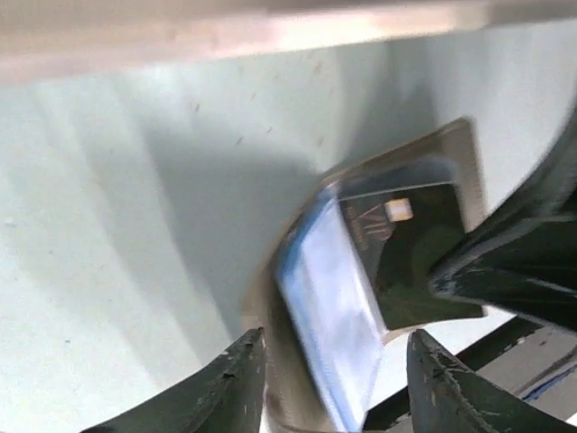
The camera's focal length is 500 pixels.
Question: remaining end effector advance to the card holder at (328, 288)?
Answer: 0.060 meters

